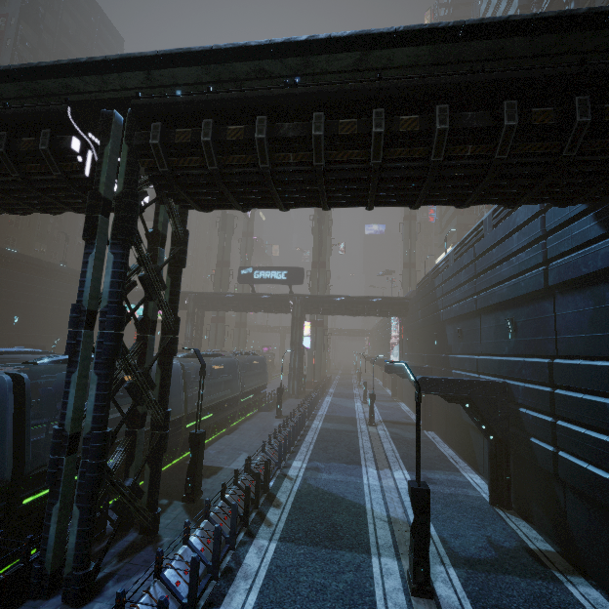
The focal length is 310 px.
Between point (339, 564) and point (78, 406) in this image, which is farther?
point (339, 564)

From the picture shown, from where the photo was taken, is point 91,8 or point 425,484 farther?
point 91,8

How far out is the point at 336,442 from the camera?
1995 centimetres

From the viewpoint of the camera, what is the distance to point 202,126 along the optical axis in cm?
751

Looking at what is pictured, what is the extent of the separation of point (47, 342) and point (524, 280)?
43010 mm

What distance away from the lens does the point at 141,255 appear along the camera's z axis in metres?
8.65

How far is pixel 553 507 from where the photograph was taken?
33.2 ft

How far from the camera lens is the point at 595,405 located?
8303 millimetres

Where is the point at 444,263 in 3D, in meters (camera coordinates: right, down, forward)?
(10.74, -3.18, 24.02)

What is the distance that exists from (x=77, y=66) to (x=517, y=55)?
9.73 m

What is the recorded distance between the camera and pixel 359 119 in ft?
23.3

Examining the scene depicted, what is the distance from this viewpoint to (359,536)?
9959mm

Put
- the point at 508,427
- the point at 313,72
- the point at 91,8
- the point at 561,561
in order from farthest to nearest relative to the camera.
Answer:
the point at 91,8 > the point at 508,427 > the point at 561,561 > the point at 313,72

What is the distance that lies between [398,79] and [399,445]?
19.6 metres

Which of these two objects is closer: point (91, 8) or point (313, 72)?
point (313, 72)

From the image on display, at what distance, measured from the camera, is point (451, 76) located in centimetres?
668

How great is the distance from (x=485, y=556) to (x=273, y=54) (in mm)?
14462

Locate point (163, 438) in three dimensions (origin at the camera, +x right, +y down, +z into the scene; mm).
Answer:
(-4405, 4193, 9705)

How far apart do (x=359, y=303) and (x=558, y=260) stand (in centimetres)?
2594

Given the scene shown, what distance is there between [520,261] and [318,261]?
3709 centimetres

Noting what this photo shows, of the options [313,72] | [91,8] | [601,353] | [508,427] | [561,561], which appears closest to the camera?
[313,72]

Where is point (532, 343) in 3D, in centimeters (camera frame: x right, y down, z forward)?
(850, 144, 1165)

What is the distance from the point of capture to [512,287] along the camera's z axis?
12.8 metres
